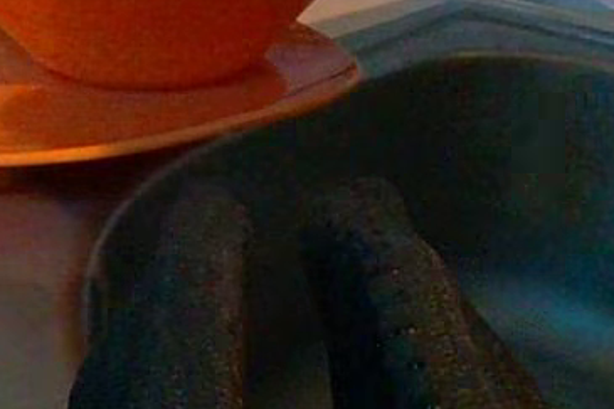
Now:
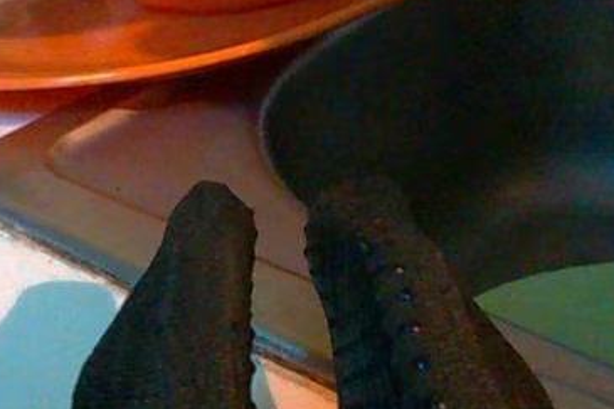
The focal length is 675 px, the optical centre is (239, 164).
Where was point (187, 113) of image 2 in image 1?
[15, 210]
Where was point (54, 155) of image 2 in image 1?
out of view
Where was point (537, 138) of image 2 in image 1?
[464, 256]
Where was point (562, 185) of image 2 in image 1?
[483, 310]
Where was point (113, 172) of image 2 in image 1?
out of view
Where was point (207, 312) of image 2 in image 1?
on the gripper
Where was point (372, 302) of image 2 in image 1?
on the gripper
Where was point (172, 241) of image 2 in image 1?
on the gripper
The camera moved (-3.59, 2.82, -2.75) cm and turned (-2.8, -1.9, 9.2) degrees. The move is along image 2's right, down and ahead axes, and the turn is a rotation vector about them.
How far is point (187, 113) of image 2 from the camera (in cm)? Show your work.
Same point in image 1: (15, 210)
Lens distortion: small
With the camera's turn undone = (15, 210) rotated by (2.8, 1.9, -9.2) degrees = (48, 210)
Shift in x = 48 − 187 = -139 px
Pixels from centre = 48 − 239 = -191 px
Depth = (focal length × move right − pixels from centre × move ahead) ÷ shift = (675 × (-3.59) − (-191) × (-2.75)) ÷ (-139) = (-2423.25 − 525.25) ÷ (-139) = -2948.5 ÷ (-139) = 21.2 cm
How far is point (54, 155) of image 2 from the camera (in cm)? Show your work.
Same point in image 1: out of view, so can't triangulate
Depth ≈ 19.2 cm
